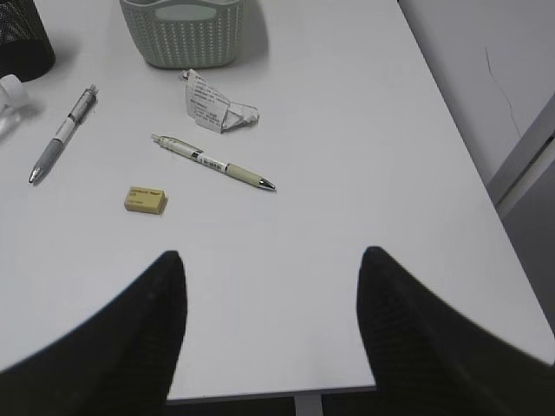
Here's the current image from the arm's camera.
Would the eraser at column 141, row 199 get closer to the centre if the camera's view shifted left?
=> yes
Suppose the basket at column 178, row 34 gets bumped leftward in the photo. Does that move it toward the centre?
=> no
